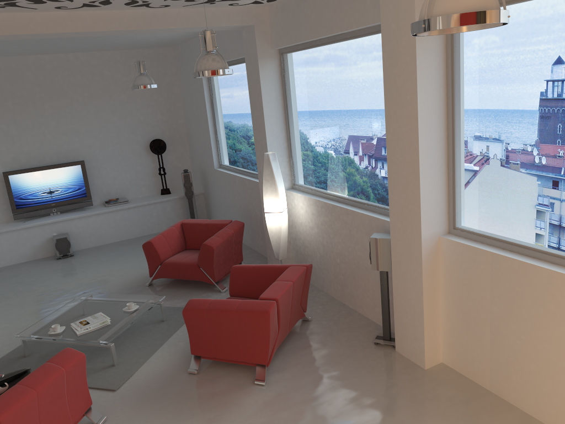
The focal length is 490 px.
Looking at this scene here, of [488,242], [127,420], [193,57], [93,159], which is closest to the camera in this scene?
[488,242]

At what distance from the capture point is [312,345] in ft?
16.2

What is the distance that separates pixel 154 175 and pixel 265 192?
15.4 feet

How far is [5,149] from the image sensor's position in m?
8.72

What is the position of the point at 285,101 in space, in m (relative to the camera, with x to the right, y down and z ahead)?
(0.04, -1.42, 6.28)

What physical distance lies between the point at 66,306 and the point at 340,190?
3501mm

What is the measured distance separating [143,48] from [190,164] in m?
2.44

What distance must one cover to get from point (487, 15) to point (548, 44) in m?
1.60

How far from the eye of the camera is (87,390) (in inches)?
160

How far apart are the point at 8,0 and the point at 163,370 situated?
3632 mm

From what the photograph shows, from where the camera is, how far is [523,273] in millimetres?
3457

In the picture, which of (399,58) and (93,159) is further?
(93,159)

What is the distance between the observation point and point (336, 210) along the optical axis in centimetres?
552

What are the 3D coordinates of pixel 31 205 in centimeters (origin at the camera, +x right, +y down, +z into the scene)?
(-454, -11, 885)

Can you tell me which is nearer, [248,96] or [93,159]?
[248,96]

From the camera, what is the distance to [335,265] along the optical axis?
5780mm

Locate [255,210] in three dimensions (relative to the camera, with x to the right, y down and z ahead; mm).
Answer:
(-418, -22, 7645)

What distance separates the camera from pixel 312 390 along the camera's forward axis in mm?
4213

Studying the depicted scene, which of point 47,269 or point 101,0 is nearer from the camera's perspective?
point 101,0

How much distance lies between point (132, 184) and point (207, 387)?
20.6ft

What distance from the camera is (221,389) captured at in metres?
4.36

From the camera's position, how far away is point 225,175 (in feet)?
28.1

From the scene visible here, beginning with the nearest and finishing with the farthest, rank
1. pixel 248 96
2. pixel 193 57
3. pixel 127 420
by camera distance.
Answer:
pixel 127 420 < pixel 248 96 < pixel 193 57
